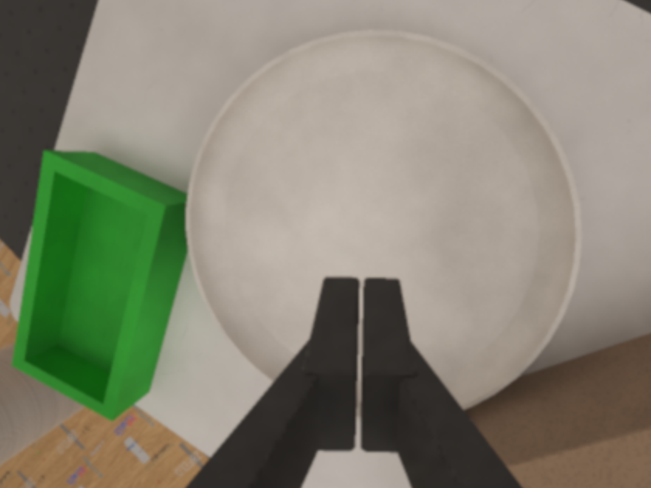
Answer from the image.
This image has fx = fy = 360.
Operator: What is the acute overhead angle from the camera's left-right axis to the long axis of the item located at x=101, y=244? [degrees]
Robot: approximately 70°
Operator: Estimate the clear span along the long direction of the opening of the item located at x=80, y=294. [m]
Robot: approximately 0.11 m
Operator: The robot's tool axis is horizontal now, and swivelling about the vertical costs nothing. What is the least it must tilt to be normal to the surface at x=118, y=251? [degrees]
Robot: approximately 90°
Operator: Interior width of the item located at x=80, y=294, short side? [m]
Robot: approximately 0.05 m
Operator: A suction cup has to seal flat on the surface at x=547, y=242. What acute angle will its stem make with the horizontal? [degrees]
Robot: approximately 57°
